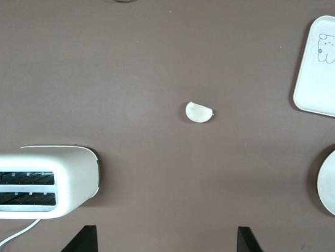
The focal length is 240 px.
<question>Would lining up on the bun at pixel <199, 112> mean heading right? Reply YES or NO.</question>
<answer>YES</answer>
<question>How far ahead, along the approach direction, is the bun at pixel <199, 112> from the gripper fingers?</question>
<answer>Approx. 40.6 centimeters.</answer>
